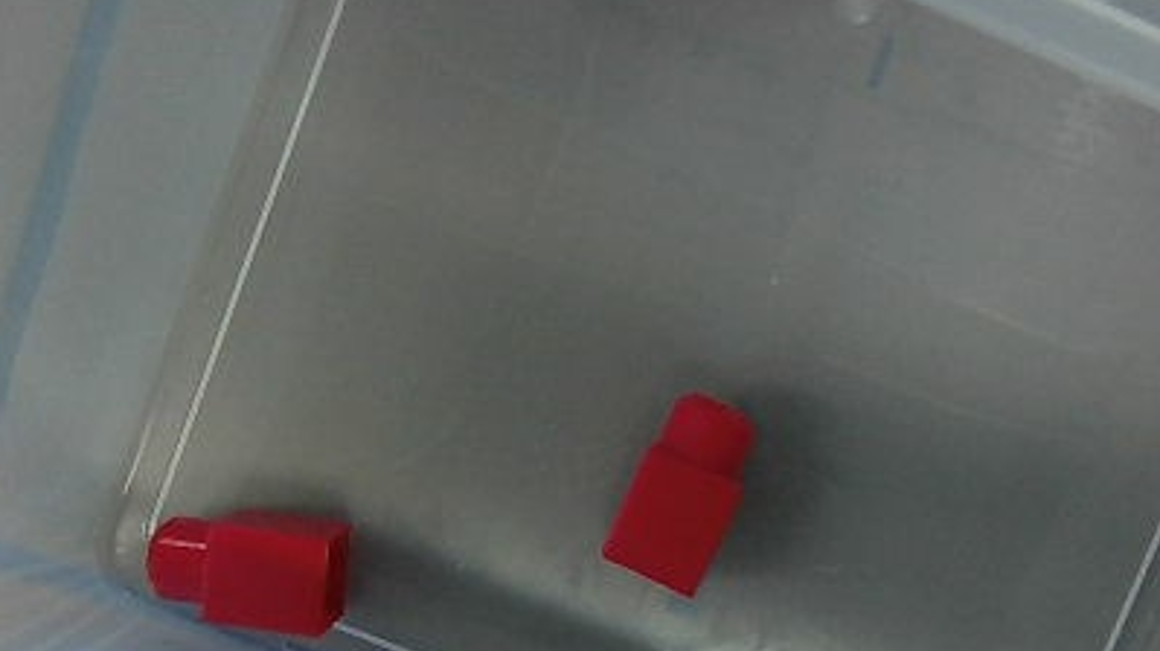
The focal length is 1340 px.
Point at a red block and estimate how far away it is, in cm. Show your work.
Pixel: (266, 571)
Edge pixels: (146, 561), (343, 578)
Size in the image = √((343 - 146)² + (578 - 561)²) = 198 px
Actual size ≈ 6.0 cm
Depth = focal length × actual size / size in the image = 1340 × 6.0 / 198 = 40.6 cm
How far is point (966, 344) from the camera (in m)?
0.43
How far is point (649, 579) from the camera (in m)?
0.44
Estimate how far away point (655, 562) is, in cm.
40.8
